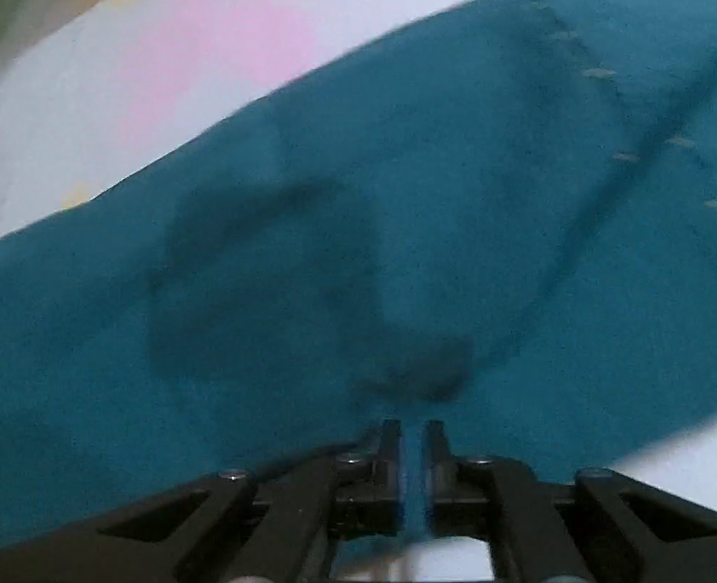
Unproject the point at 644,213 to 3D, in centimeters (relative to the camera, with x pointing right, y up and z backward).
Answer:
(12.6, 3.7, -21.5)

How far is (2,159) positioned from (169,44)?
0.232m

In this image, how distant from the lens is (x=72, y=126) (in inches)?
17.58

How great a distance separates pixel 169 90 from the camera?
1.330 ft

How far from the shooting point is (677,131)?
22.3 centimetres

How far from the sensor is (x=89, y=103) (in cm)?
45.2

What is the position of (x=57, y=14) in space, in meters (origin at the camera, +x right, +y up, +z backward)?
(-0.436, 0.395, -0.607)

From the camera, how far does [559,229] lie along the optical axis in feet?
0.714

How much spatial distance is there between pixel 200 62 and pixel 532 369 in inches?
14.26

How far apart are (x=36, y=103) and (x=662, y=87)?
1.945ft

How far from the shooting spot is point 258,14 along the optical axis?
0.402m

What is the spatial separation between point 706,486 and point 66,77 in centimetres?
64.2

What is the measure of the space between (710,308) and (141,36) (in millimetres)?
528

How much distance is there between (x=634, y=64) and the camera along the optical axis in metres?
0.239

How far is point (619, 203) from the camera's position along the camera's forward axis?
219 mm

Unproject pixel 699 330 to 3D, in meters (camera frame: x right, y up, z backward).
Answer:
(0.138, -0.014, -0.187)

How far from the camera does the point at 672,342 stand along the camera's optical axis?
189 millimetres

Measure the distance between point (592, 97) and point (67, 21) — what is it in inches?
26.01
